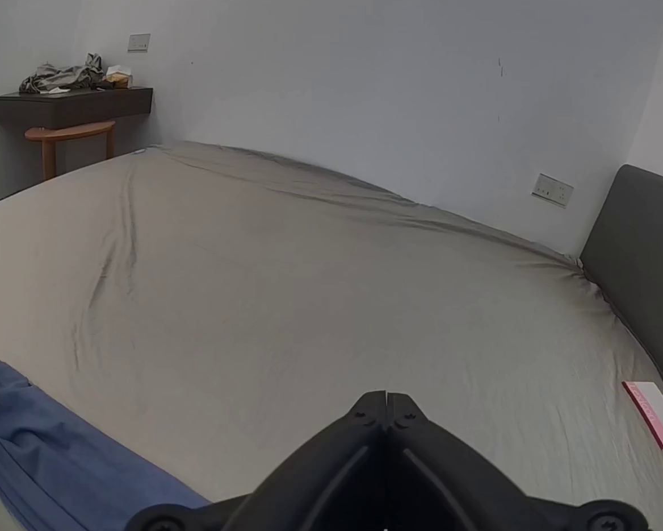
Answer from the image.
What is the distance between the camera and pixel [389, 305] (cm)?
63.9 cm
Is pixel [357, 356] more in the foreground than pixel [381, 189]?
yep
Give me the range from the camera to pixel [629, 200]. (in cm)
84.9 cm
